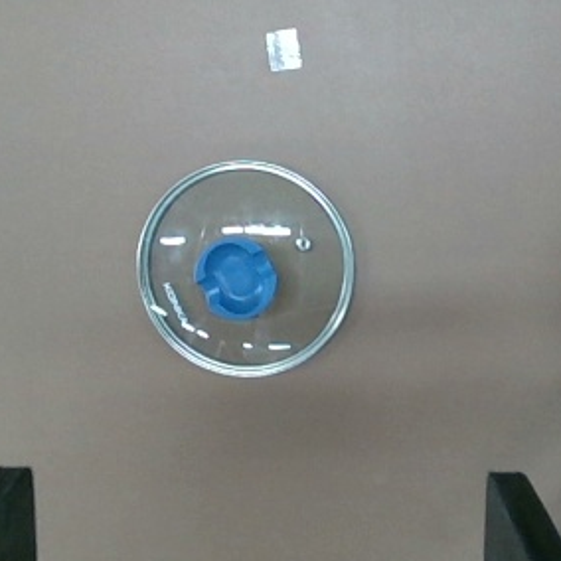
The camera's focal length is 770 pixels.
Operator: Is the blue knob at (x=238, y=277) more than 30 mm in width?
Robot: Yes
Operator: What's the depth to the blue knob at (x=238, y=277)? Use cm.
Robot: 55.8 cm
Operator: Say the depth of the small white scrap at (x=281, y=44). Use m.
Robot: 0.595 m
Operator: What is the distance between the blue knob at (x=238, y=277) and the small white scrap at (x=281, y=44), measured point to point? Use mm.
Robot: 183 mm
